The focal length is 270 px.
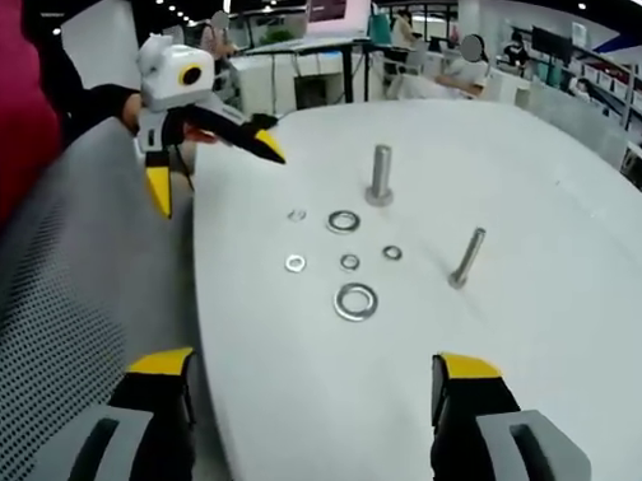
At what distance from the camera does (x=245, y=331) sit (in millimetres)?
197

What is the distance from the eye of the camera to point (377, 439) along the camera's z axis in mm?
135

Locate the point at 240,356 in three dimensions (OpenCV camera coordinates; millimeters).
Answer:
(-59, 87, 182)

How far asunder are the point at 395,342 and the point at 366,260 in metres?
0.085

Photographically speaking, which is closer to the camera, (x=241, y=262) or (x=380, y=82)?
(x=241, y=262)

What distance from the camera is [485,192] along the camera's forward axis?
1.065ft

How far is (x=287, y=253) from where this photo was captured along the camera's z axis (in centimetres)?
25.7

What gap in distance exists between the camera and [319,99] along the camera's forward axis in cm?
208.2

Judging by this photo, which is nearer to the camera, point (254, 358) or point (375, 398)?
point (375, 398)

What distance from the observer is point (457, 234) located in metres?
0.267

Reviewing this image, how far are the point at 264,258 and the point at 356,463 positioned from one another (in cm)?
19.3

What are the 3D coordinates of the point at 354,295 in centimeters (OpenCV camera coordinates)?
(2.8, 4.5, 21.8)

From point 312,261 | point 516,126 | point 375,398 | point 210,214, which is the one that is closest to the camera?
point 375,398

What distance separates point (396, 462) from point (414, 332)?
9.9 centimetres

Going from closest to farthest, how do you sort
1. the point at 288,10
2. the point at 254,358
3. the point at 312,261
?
the point at 254,358
the point at 312,261
the point at 288,10

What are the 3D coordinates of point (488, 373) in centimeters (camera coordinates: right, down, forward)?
(6.0, 4.7, 7.4)

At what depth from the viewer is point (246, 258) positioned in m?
0.254

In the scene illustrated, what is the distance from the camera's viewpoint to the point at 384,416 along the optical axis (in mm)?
146

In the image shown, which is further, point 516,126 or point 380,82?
point 380,82

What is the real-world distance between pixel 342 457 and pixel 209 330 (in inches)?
5.51

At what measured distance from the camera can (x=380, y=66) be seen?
198.2 centimetres

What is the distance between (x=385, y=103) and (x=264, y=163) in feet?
1.389

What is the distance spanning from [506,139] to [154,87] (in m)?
0.663
